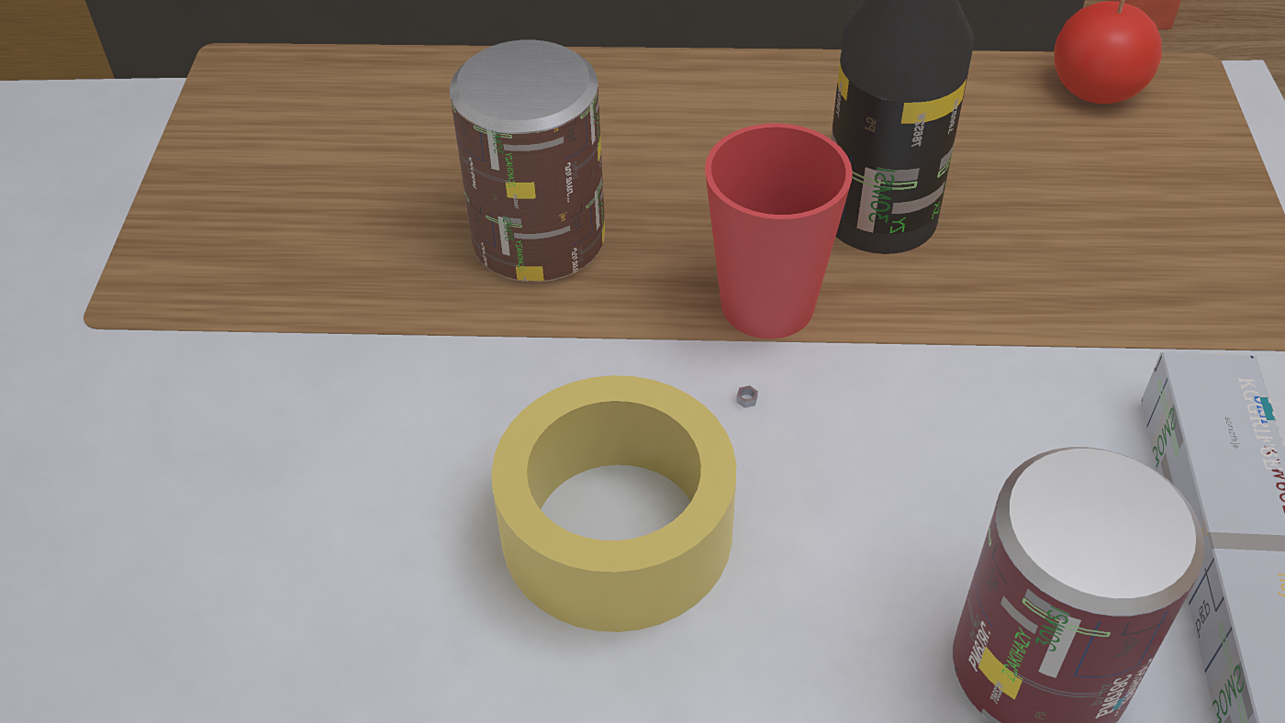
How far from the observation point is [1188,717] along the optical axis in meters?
0.554

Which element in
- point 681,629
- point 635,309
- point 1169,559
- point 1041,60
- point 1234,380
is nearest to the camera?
point 1169,559

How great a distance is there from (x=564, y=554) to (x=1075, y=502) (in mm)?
203

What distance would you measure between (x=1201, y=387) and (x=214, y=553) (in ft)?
1.516

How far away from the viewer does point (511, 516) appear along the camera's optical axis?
0.567 metres

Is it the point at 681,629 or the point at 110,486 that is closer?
the point at 681,629

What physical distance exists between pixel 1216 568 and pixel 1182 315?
0.188 meters

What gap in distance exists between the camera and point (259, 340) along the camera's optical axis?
70.2cm

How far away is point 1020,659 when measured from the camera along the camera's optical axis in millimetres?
507

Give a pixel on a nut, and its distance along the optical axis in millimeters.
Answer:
(748, 392), 671 millimeters

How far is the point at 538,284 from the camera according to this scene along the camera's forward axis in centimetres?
72.5

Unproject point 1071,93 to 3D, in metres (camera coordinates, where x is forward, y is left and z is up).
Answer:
(0.829, -0.266, 0.166)

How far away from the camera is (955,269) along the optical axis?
728 mm

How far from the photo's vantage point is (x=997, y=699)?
0.535m

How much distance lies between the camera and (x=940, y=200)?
0.729 metres

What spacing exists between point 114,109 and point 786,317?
451mm

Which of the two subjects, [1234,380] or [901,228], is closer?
[1234,380]

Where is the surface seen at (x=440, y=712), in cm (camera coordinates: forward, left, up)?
(56.0, 8.5, -14.7)
